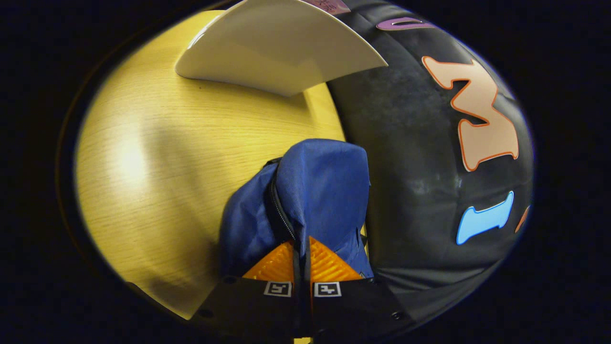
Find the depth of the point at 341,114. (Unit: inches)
18.2 in.
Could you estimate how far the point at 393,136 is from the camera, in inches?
14.5 in.
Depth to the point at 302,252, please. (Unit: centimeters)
10.4 cm.
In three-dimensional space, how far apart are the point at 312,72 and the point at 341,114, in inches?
12.0 in.
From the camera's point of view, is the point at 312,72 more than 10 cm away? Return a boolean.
True
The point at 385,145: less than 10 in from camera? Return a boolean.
False
